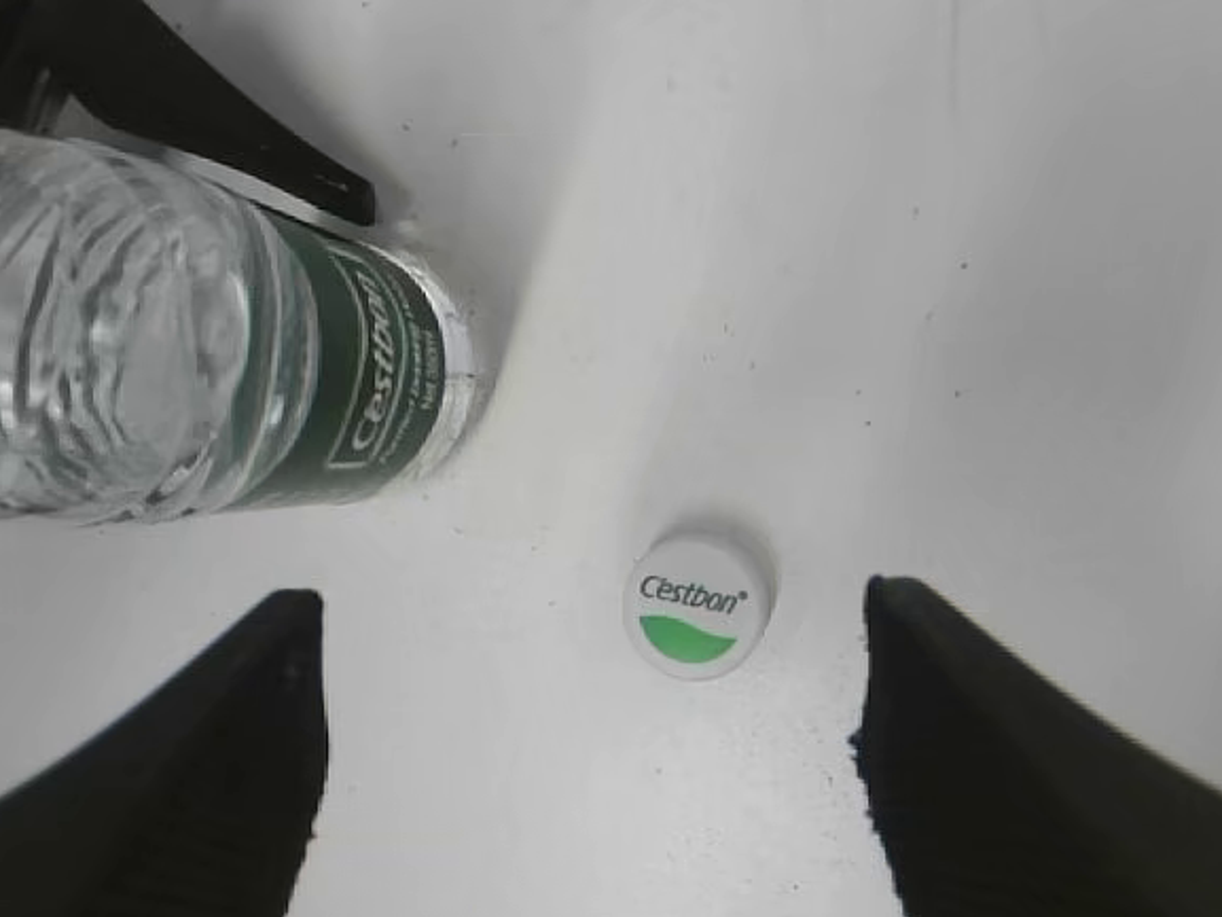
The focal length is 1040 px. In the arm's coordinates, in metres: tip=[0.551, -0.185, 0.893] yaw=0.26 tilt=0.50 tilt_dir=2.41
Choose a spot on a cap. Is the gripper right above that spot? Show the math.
Cap: pixel (704, 600)
Spot straight below the gripper: (729, 557)
Gap right in the image: about -0.005 m
Gap up in the image: about -0.009 m
Image right, in the arm's axes = (cos(yaw), sin(yaw)) = (cos(0.26), sin(0.26)) = (0.966, 0.257)
Image up, in the arm's axes = (-sin(yaw), cos(yaw)) = (-0.257, 0.966)
Move = gap right * image right + gap up * image up = -0.005 * (0.966, 0.257) + (-0.009) * (-0.257, 0.966) = (-0.003, -0.010) m
Target = tip + move = (0.551, -0.185) + (-0.003, -0.010) = (0.548, -0.195) m
Distance to move = sqrt((-0.003)^2 + (-0.010)^2) = 0.010 m
Lined up (within 0.02 m)? 0.010 < 0.02, so yes
